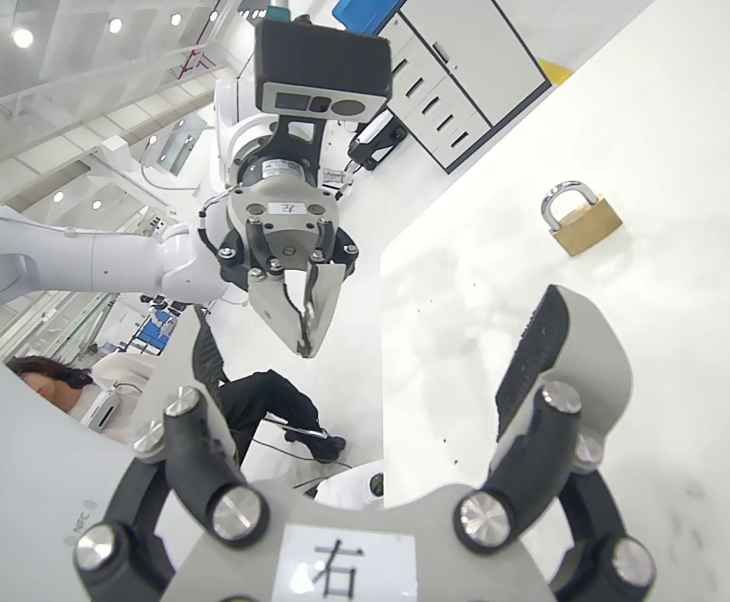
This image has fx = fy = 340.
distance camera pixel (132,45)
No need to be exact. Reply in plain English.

3.9 metres from the camera.

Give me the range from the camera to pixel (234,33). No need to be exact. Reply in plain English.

4.9 metres or so.

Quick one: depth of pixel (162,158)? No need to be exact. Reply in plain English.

It's 4.9 metres away.

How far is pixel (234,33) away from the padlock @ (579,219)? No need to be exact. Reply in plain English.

Looks like 6.6 metres.

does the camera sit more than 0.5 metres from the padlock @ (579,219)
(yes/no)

No.

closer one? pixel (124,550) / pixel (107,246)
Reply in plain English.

Pixel (124,550), I think.

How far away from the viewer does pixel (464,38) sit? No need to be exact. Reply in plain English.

The depth is 1.7 metres.

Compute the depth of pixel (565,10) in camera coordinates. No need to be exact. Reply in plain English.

2.2 metres, roughly.

